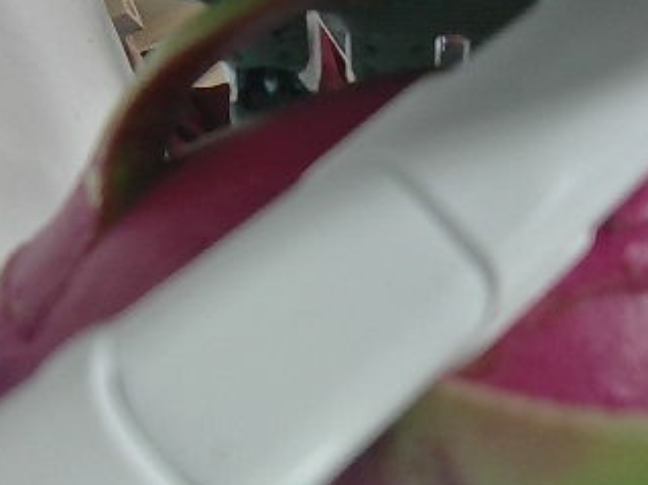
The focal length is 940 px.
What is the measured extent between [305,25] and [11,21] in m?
0.637

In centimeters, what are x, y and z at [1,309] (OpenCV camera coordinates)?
(-3.5, 0.7, 10.5)

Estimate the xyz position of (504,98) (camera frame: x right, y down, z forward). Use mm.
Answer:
(14, -11, 72)

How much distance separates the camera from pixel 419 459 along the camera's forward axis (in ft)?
0.254

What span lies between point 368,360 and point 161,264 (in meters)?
0.032

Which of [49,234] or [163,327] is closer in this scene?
[163,327]

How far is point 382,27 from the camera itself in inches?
4.35

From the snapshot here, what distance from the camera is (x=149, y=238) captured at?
0.094 metres

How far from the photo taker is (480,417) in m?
0.076

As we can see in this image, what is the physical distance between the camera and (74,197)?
0.108 m

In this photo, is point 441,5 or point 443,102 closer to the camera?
point 443,102

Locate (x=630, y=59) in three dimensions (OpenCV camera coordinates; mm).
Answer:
(24, -14, 73)

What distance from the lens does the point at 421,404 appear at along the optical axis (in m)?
0.077

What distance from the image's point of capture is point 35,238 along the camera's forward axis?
116mm

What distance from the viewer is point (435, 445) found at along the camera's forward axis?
0.252 feet

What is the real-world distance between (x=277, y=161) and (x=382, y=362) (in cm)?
3.2

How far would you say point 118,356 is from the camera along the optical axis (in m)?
0.066

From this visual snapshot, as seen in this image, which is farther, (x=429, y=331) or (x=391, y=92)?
(x=391, y=92)

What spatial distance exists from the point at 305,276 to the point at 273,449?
0.012 metres
